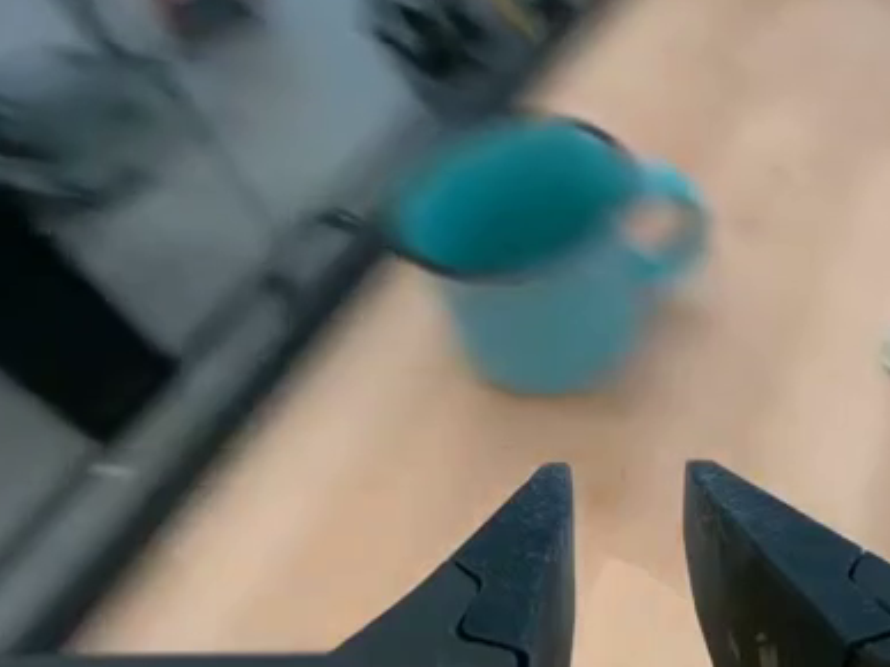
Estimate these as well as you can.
For a person standing opposite the camera and facing it, which side of the mug is the handle on from their point of view, right or left?
Left.
If the handle were pushed to the right in the image, would it end up nearer the photo's centre?
No.
